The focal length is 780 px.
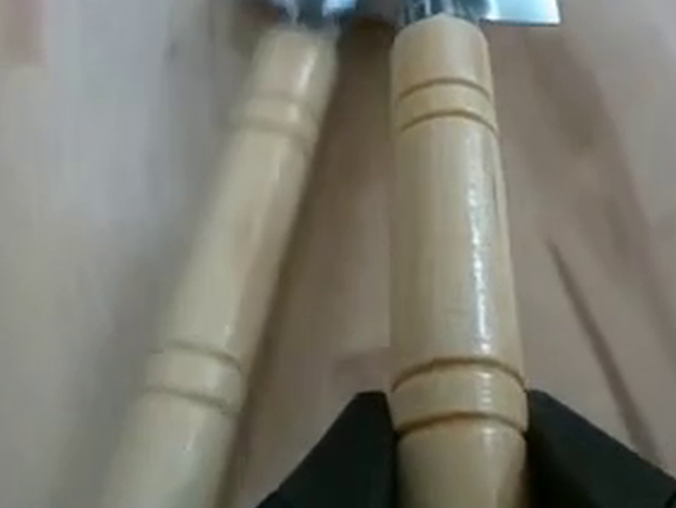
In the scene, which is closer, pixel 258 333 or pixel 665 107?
pixel 258 333

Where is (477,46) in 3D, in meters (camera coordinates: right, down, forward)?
(0.024, -0.035, 0.133)

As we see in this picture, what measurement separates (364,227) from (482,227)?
4.0 centimetres

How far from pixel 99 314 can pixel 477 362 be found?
2.85 inches

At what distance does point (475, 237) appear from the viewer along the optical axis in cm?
10.7

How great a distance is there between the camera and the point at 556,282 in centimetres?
13.8

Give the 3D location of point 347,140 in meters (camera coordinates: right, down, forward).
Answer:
(0.002, -0.022, 0.156)

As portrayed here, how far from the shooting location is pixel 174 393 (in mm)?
115

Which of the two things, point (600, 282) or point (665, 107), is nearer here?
point (600, 282)

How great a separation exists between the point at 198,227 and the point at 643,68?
0.100 meters

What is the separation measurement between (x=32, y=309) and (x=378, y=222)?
6.3 cm

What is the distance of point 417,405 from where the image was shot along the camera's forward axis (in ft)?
0.304

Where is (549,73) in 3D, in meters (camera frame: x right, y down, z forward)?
(0.045, -0.038, 0.165)

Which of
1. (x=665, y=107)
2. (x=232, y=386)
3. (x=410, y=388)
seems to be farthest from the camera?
(x=665, y=107)

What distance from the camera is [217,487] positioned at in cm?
11.5

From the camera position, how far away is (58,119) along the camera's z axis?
6.33 inches

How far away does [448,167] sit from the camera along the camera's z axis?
0.114 m

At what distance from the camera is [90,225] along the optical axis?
0.482ft

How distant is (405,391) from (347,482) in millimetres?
21

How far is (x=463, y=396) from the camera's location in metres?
0.091

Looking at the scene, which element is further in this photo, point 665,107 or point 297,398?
point 665,107

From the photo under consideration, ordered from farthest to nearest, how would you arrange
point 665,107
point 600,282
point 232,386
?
point 665,107 > point 600,282 > point 232,386

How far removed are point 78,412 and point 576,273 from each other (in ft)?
0.290
